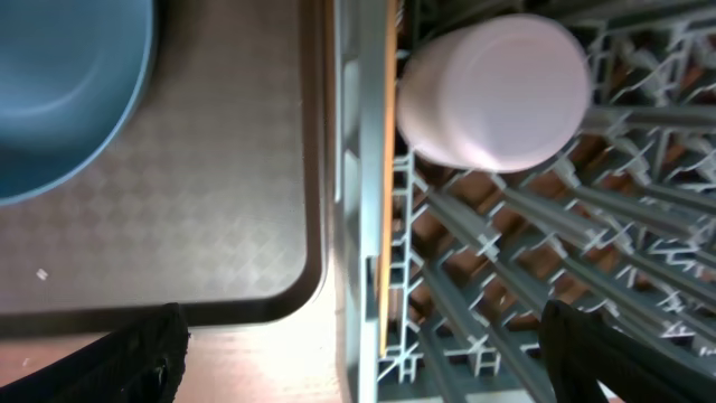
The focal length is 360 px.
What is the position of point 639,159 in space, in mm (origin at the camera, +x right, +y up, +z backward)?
(188, 27, -238)

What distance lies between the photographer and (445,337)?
0.27 m

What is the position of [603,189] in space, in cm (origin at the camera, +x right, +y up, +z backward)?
(16.0, 0.6, -23.1)

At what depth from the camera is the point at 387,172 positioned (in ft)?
0.47

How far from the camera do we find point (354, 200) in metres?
0.18

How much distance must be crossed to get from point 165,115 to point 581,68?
0.21 meters

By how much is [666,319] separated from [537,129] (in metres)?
0.14

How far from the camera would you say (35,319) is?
24.3 centimetres

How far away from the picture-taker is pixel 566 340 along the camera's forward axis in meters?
0.08

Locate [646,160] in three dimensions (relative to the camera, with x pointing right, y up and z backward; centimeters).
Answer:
(19.8, 2.7, -24.4)

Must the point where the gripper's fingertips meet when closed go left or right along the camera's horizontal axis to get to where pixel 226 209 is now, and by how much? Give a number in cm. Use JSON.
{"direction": "left", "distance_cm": 8.4}

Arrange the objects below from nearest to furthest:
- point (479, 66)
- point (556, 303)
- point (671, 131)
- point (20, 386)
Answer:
point (20, 386), point (556, 303), point (479, 66), point (671, 131)

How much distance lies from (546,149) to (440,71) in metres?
0.05

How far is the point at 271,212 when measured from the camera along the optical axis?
0.24 meters

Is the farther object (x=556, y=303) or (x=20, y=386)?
(x=556, y=303)

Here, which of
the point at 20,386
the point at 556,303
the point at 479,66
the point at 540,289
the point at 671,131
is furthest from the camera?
the point at 671,131

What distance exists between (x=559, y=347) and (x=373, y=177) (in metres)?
0.08

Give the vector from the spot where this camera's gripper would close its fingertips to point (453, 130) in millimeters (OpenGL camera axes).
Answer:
(38, 61, -45)

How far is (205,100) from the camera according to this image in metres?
0.22

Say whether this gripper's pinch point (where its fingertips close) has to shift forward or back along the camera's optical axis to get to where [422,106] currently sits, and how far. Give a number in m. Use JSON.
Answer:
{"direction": "forward", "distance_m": 0.057}

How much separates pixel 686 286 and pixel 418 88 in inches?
8.71

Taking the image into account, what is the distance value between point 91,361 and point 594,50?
276 millimetres

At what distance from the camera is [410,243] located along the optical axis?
24.3cm

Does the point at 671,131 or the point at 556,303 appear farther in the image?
the point at 671,131

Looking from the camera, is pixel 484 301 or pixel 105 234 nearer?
pixel 105 234

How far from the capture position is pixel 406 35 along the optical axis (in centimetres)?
20.9

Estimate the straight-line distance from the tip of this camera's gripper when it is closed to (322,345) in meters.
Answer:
0.20
